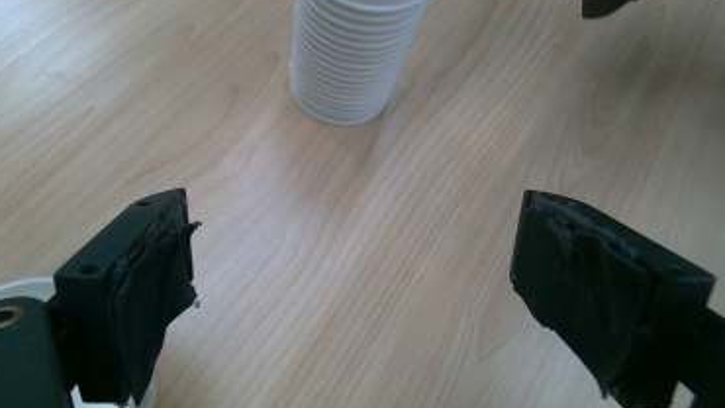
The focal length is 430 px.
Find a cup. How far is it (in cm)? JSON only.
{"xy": [359, 8], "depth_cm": 20.6}
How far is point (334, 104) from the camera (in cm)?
27.1
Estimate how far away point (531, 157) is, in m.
0.292
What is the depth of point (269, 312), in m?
0.230
